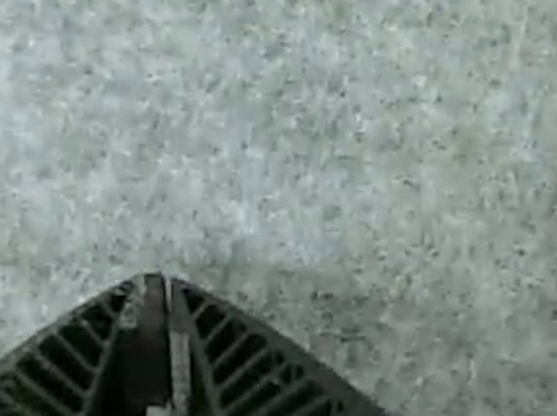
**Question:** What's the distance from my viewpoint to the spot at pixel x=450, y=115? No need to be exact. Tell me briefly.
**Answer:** Roughly 15 cm from the viewpoint.

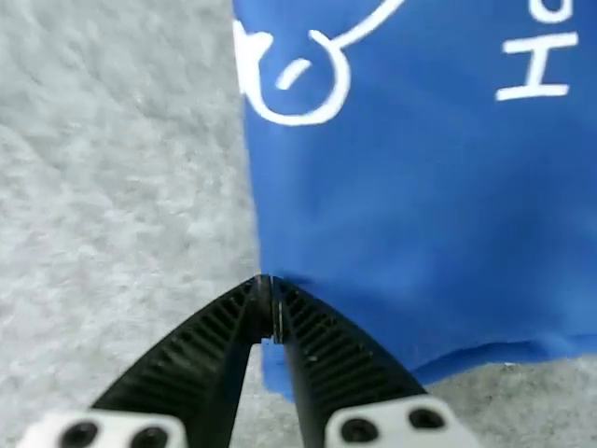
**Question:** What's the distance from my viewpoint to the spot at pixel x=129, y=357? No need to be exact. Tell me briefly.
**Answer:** Roughly 18 cm from the viewpoint.

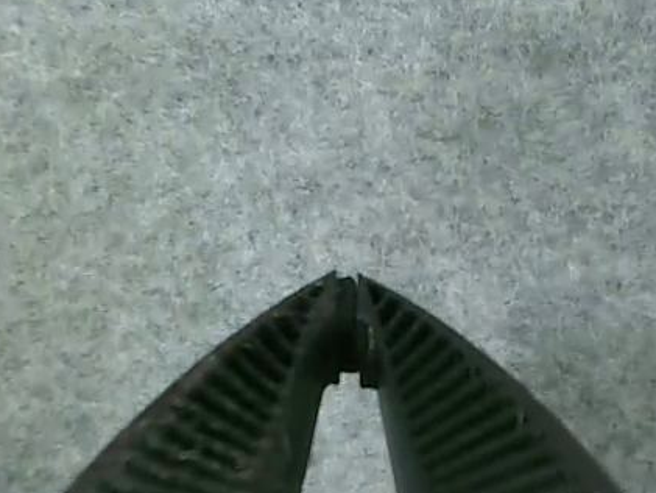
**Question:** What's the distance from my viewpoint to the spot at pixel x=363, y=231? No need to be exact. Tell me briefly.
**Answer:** Roughly 18 cm from the viewpoint.

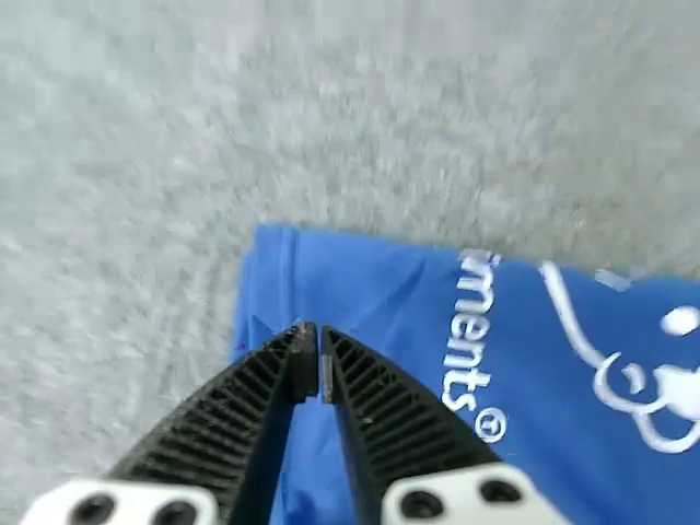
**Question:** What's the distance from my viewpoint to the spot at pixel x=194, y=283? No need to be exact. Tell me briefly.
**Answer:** Roughly 21 cm from the viewpoint.

